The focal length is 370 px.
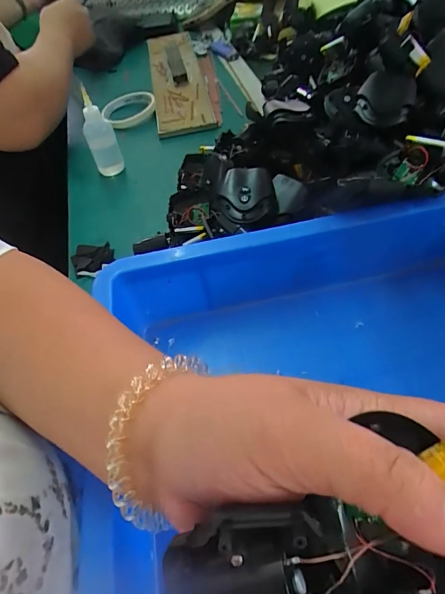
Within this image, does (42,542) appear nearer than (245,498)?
No

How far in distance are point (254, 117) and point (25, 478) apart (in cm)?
40.0

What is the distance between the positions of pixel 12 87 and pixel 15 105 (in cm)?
2.8

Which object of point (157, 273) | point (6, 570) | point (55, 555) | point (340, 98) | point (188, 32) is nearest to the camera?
point (6, 570)

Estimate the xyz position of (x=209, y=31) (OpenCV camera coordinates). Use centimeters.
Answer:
(-2.9, -59.4, 83.3)

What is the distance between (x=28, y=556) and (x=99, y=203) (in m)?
0.41

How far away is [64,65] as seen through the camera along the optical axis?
562 mm

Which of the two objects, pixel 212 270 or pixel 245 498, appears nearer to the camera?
pixel 245 498

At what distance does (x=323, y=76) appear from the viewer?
473mm

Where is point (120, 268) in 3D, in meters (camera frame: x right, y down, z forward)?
(-0.083, -0.023, 0.300)

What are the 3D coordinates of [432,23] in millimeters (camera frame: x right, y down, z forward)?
(215, -280, 381)

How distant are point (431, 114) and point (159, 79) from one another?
0.53m

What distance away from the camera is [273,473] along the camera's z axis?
0.10 meters

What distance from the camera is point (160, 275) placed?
0.31 m

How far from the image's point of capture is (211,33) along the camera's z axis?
0.84m

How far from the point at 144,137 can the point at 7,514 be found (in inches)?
21.79

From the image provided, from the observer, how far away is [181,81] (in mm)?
669

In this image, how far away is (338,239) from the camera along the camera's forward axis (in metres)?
0.31

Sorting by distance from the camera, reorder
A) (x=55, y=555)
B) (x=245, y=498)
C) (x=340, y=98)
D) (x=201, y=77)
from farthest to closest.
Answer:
1. (x=201, y=77)
2. (x=340, y=98)
3. (x=55, y=555)
4. (x=245, y=498)

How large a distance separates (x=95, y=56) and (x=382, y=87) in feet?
1.96

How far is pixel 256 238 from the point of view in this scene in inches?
11.98

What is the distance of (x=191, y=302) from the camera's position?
335 millimetres
